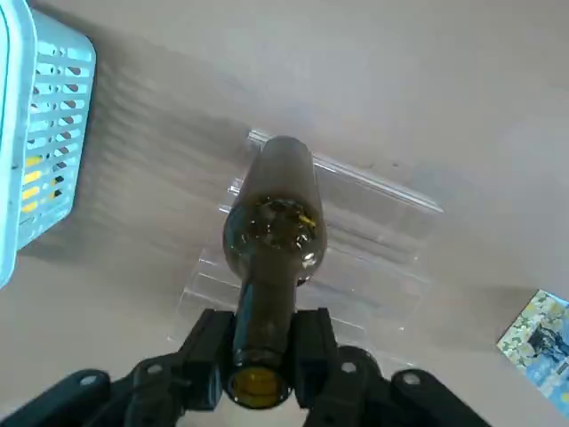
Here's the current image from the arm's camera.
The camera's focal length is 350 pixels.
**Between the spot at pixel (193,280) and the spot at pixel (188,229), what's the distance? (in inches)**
It's about 3.4 inches.

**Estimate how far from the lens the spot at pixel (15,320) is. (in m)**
Maybe 0.568 meters.

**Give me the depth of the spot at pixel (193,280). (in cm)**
It's about 54.2 centimeters away.

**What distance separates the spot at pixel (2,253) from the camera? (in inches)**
Roughly 13.1 inches.

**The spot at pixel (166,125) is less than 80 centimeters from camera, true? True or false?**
true

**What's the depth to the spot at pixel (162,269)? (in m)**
Somewhere near 0.536 meters.

